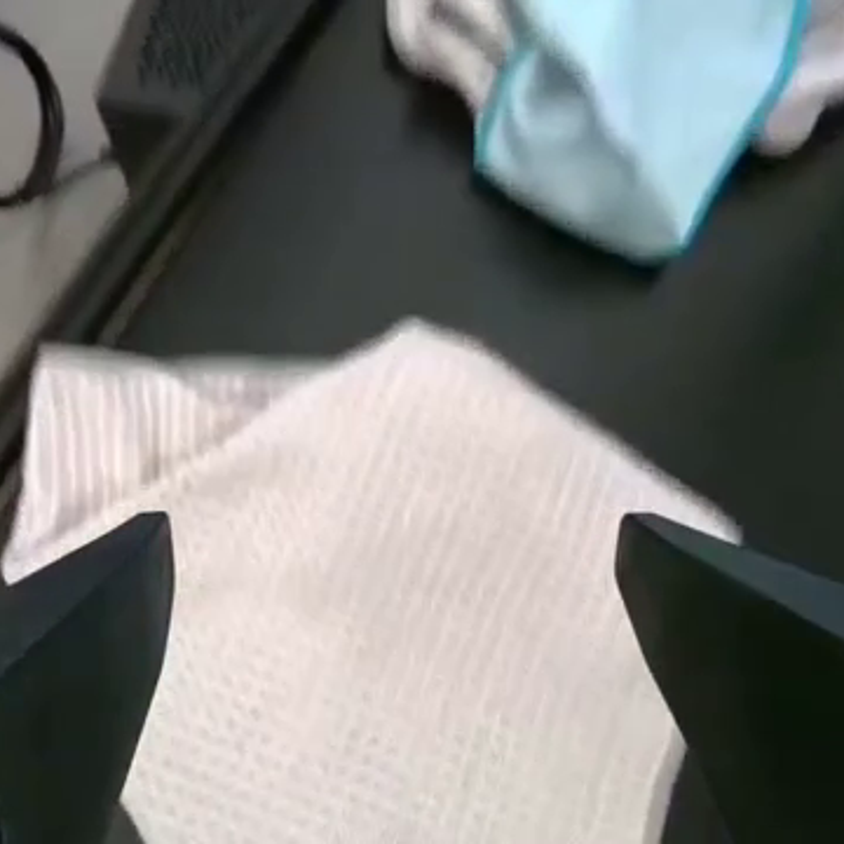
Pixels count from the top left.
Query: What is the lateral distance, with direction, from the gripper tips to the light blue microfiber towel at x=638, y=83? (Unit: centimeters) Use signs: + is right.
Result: +11.9
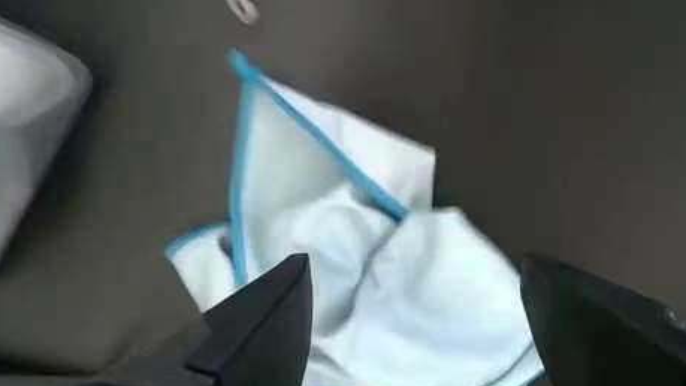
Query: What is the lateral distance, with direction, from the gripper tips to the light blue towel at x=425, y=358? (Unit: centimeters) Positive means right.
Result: +1.4
